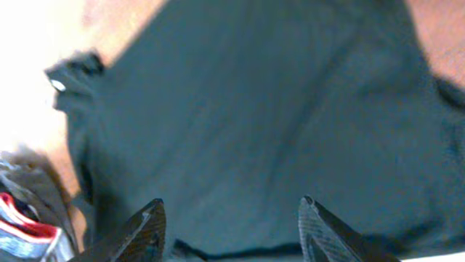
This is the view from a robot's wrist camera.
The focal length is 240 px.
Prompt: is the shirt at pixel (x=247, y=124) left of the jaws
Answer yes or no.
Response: No.

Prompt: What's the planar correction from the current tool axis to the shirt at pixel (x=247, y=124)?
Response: Right: 20 millimetres, then down: 48 millimetres.

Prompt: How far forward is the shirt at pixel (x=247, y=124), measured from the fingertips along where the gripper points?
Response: About 207 millimetres.

